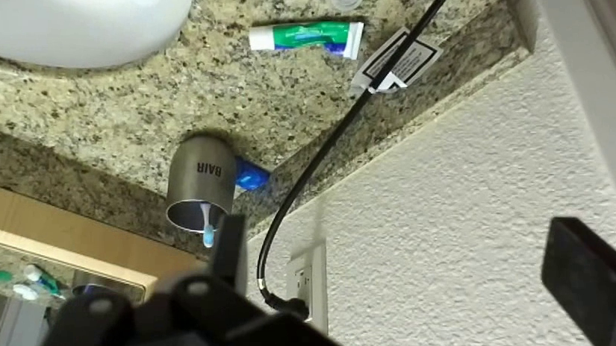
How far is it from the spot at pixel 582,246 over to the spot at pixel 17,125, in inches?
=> 28.6 inches.
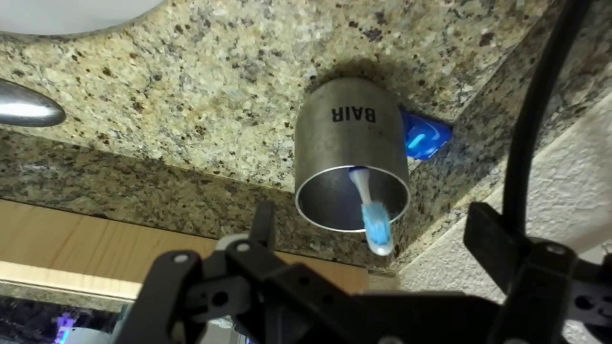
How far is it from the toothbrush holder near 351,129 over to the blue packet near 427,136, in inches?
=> 4.3 inches.
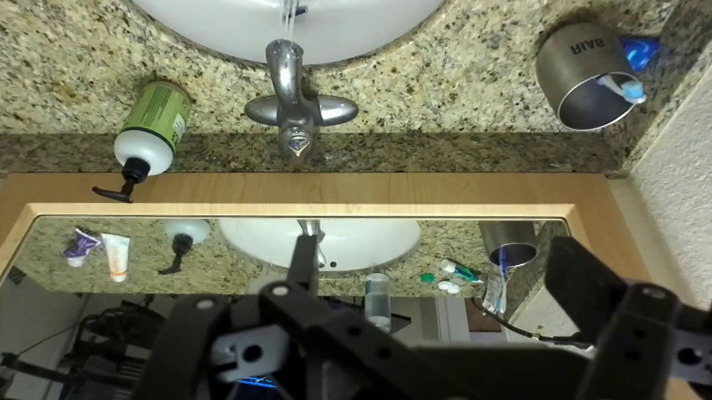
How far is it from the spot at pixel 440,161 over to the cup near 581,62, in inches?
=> 8.4 inches.
